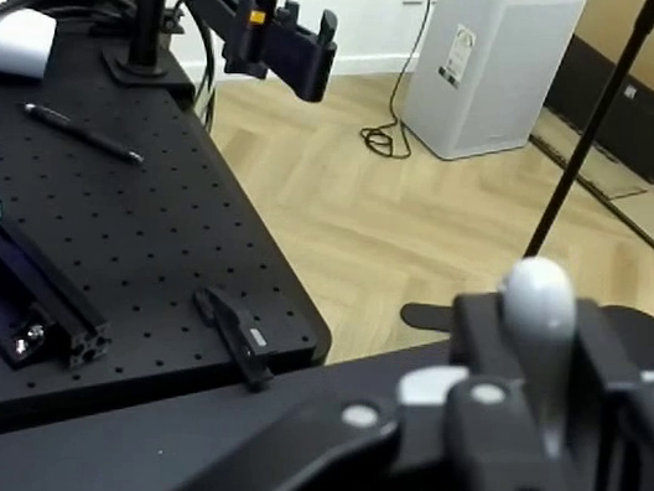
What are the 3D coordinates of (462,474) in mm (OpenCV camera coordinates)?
(16, 27, 105)

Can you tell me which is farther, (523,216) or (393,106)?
(393,106)

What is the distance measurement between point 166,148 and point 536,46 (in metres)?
1.692

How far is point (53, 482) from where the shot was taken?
0.571 metres

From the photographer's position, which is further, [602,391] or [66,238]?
[66,238]

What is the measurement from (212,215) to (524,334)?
68.7 centimetres

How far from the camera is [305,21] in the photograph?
2.595m

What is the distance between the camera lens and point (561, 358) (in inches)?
6.00

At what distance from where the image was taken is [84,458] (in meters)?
0.591

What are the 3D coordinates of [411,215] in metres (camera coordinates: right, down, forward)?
(0.210, -0.075, 2.235)

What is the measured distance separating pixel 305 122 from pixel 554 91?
84.6 cm

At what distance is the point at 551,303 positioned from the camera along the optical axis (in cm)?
15.1

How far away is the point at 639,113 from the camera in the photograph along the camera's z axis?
2.559m

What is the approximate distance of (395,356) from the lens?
2.383 ft

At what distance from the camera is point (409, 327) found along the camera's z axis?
1900 mm

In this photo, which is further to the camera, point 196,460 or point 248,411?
point 248,411

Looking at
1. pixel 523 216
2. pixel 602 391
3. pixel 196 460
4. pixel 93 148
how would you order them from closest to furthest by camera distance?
pixel 602 391 → pixel 196 460 → pixel 93 148 → pixel 523 216

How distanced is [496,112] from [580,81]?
1.374 ft

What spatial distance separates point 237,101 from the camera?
2.461 metres

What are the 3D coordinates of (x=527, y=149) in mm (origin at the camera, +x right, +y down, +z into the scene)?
(585, -281, 2637)

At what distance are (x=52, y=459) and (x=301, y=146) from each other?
5.973 ft

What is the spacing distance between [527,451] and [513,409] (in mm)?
16

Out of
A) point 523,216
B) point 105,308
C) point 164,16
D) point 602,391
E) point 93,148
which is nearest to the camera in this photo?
point 602,391
